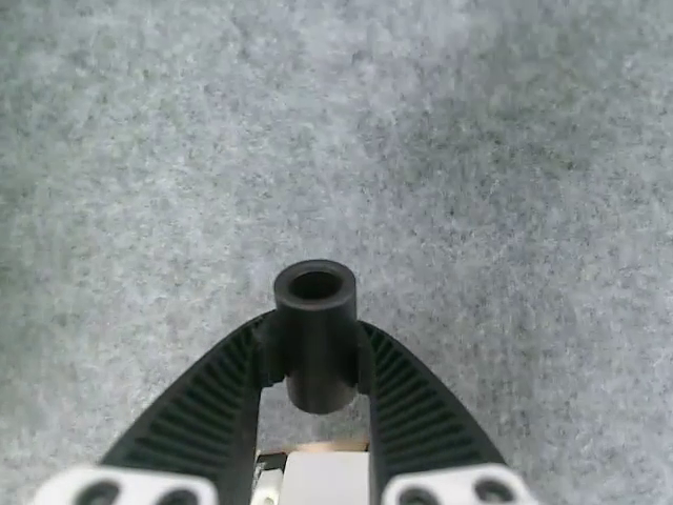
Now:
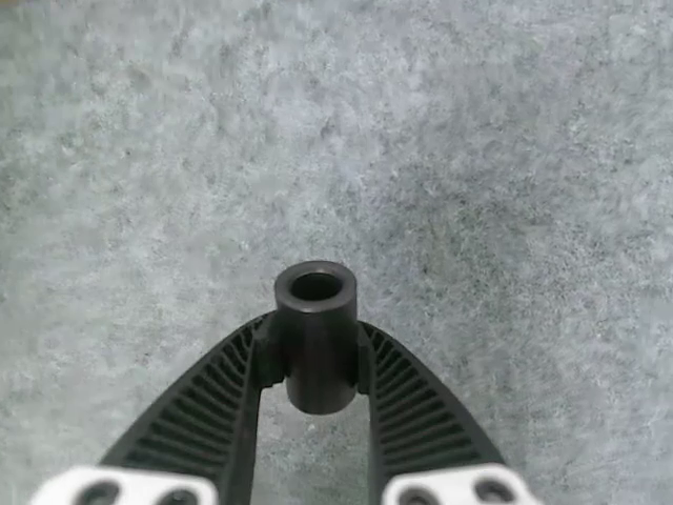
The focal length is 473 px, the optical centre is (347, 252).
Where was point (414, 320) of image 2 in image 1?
[437, 261]
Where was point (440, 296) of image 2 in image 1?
[464, 238]
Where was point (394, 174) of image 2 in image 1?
[428, 109]
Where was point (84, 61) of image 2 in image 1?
out of view
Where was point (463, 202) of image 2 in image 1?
[498, 142]
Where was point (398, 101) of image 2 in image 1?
[437, 25]
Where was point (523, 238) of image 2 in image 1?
[556, 183]
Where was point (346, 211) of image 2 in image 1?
[375, 148]
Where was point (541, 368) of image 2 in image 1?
[556, 311]
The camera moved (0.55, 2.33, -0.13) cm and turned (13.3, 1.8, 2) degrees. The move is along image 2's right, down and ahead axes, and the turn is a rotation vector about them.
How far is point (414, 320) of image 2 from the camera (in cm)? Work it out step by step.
Same point in image 1: (437, 261)
Lens distortion: small
Without the rotation = (437, 261) rotated by (-13.3, -1.8, -2) degrees = (426, 370)
Shift in y = 370 − 320 = 50 px
Pixels from centre = 370 − 252 = 118 px
Depth = (focal length × move down − pixels from centre × move ahead) / shift = (473 × 2.33 − 118 × (-0.13)) / 50 = (1102.09 − (-15.34)) / 50 = 1117.43 / 50 = 22.3 cm
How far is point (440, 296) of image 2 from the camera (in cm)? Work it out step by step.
Same point in image 1: (464, 238)
Lens distortion: small
Without the rotation = (464, 238) rotated by (-13.3, -1.8, -2) degrees = (452, 345)
Shift in y = 345 − 296 = 49 px
Pixels from centre = 345 − 252 = 93 px
Depth = (focal length × move down − pixels from centre × move ahead) / shift = (473 × 2.33 − 93 × (-0.13)) / 49 = (1102.09 − (-12.09)) / 49 = 1114.18 / 49 = 22.7 cm
